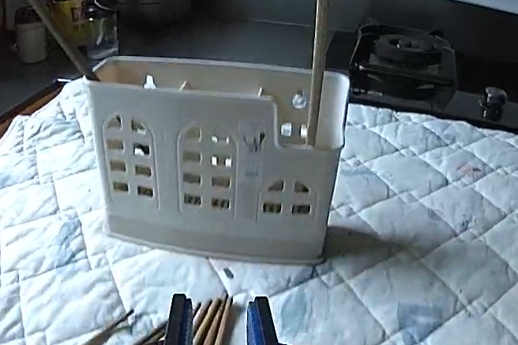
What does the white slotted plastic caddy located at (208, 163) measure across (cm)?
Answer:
approx. 18.2 centimeters
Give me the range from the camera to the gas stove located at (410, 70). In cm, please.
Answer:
approx. 81.9 centimeters
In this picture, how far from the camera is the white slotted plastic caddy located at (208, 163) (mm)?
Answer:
approx. 351 millimeters
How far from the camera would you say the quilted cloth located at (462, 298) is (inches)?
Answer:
approx. 13.7 inches
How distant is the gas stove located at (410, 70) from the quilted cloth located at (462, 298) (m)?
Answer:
approx. 0.582 meters
